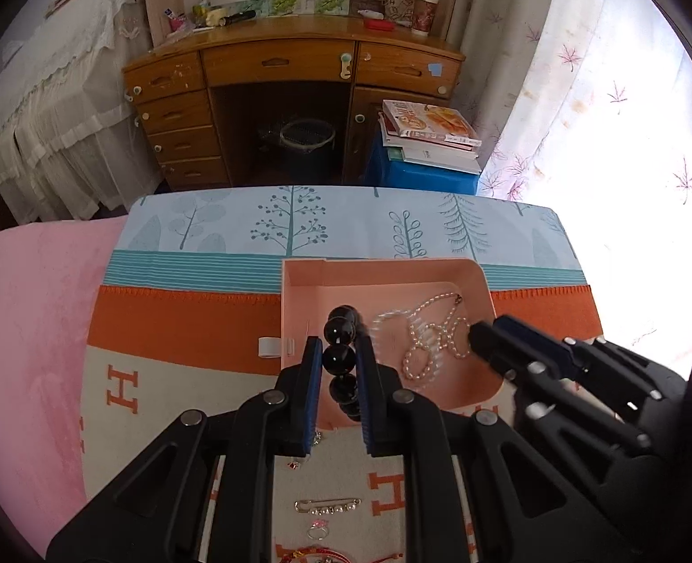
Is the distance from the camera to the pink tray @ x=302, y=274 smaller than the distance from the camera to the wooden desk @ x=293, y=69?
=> Yes
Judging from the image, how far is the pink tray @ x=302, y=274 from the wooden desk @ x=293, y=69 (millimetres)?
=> 788 mm
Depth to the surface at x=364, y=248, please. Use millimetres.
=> 290 mm
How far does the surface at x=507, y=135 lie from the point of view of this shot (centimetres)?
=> 55.3 cm
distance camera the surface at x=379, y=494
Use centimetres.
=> 18.0 cm
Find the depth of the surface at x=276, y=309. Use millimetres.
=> 249 mm
